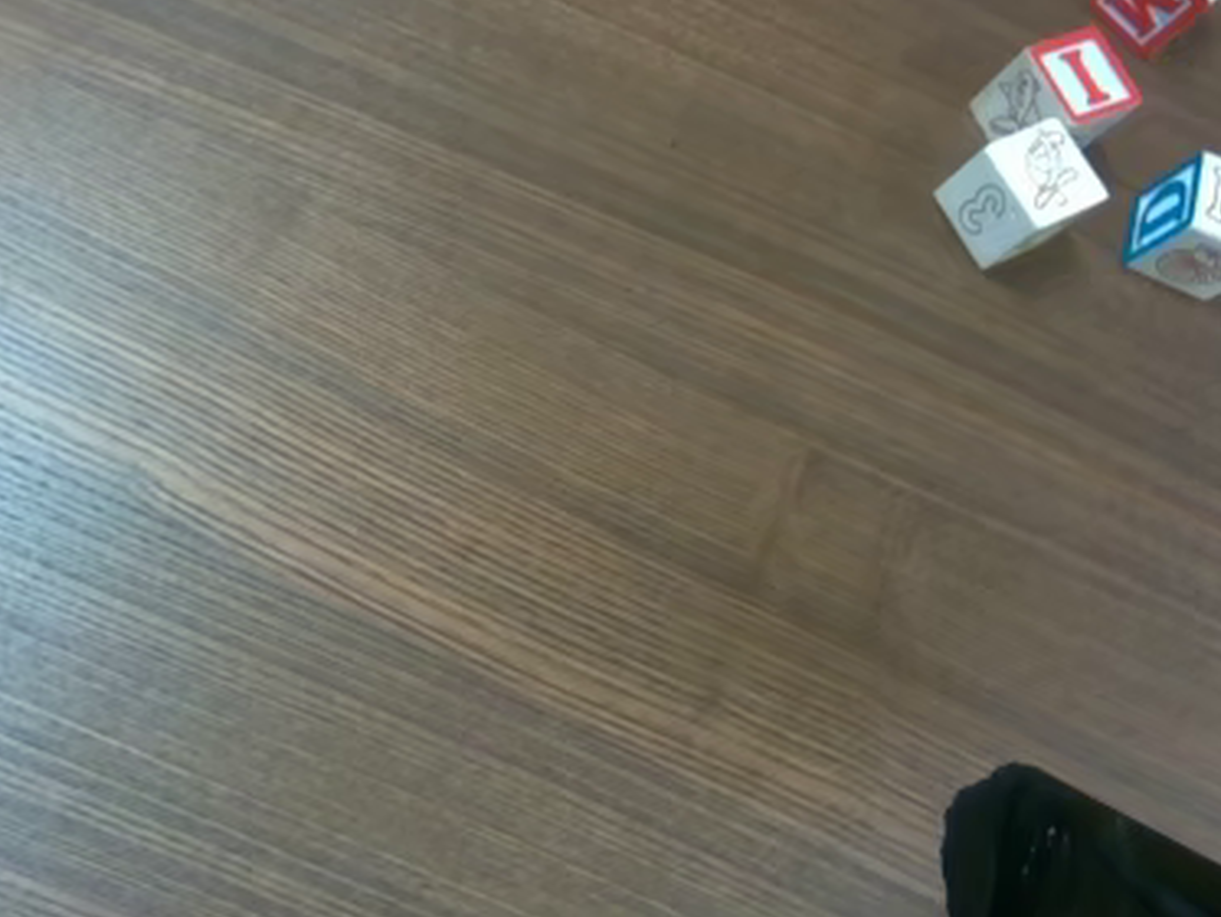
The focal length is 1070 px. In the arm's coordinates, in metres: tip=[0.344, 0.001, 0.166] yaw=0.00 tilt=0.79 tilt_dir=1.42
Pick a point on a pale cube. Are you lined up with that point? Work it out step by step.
Pale cube: pixel (1026, 185)
Where the gripper would land, going straight down: (348, 808)
Error right in the image ≈ 0.190 m
Error up in the image ≈ 0.176 m
Image right, in the arm's axes = (cos(yaw), sin(yaw)) = (cos(0.00), sin(0.00)) = (1.000, 0.000)
Image up, in the arm's axes = (-sin(yaw), cos(yaw)) = (0.000, 1.000)
Move = error right × image right + error up × image up = 0.190 × (1.000, 0.000) + 0.176 × (0.000, 1.000) = (0.190, 0.176) m
New position = tip + move = (0.344, 0.001) + (0.190, 0.176) = (0.534, 0.177) m
Length of the move = √(0.190² + 0.176²) = 0.259 m
Lined up (within 0.02 m)? 0.259 ≥ 0.02, so no
